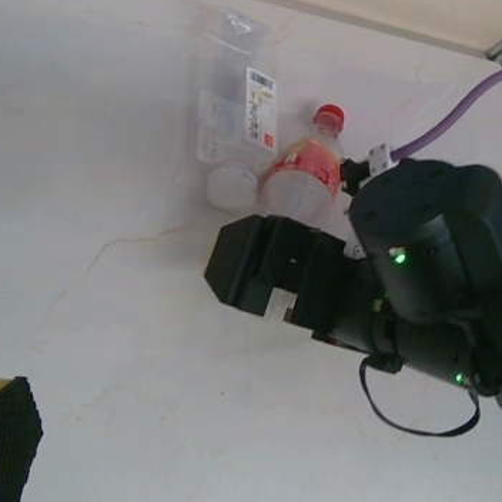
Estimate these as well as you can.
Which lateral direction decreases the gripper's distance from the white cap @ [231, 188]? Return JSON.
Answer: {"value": "left"}
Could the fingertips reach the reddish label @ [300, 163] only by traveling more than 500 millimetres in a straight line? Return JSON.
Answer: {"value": false}
